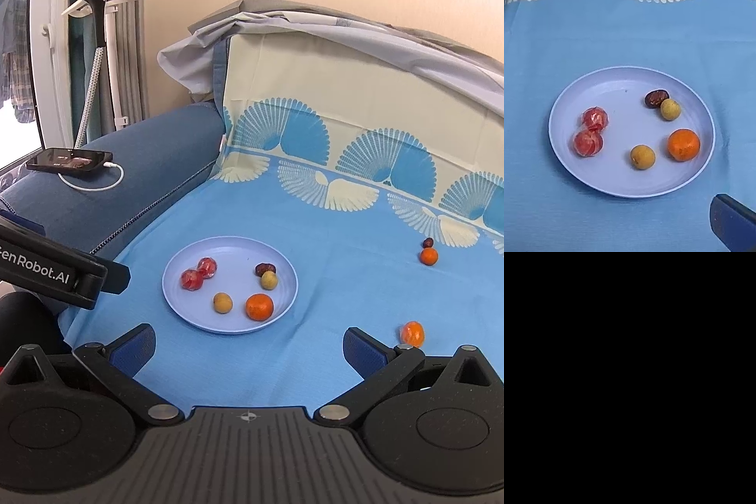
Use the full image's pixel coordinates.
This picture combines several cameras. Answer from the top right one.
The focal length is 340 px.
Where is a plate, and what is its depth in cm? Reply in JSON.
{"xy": [584, 174], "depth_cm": 36.9}
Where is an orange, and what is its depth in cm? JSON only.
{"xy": [683, 145], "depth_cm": 37.0}
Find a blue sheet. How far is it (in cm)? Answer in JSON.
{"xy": [749, 64], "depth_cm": 50.2}
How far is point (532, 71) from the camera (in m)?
0.48
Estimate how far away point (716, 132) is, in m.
0.41
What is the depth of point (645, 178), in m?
0.37
